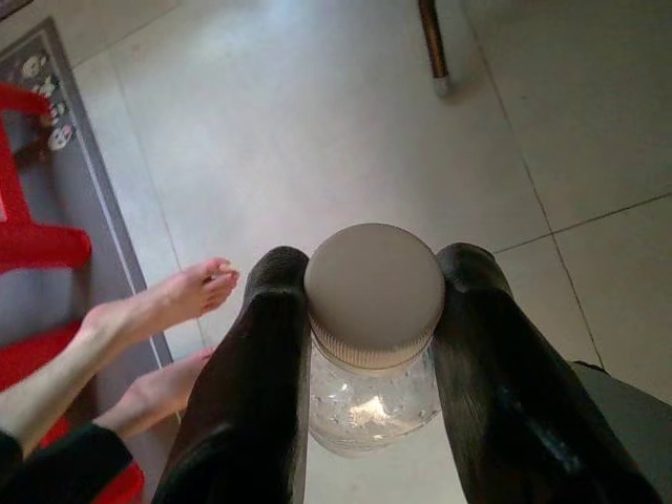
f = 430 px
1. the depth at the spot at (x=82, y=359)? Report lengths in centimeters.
It's about 52.5 cm away.
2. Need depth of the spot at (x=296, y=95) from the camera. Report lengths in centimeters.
The depth is 68.6 cm.
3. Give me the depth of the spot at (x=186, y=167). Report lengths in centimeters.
Approximately 74.4 cm.
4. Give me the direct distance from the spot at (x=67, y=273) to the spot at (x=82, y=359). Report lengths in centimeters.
Approximately 35.0 cm.
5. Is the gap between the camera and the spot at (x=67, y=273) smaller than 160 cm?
yes
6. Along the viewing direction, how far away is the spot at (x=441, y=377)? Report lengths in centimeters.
8.5 cm from the camera.
